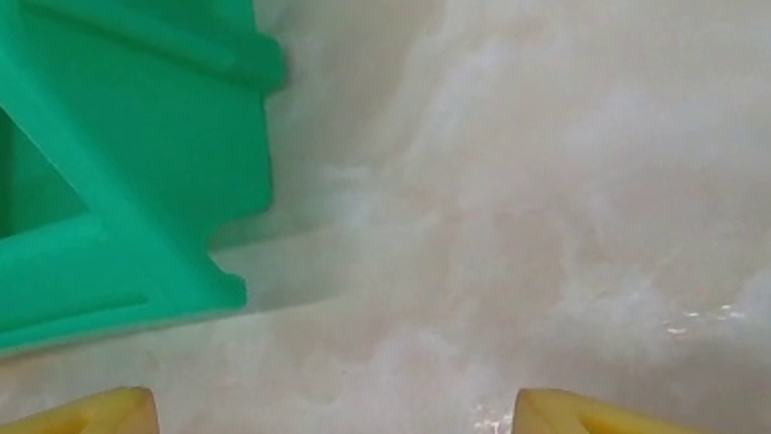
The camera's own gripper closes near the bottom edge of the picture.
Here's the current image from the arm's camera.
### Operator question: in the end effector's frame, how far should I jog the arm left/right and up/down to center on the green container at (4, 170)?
Left by 10cm, then down by 4cm

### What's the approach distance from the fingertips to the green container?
Roughly 14cm

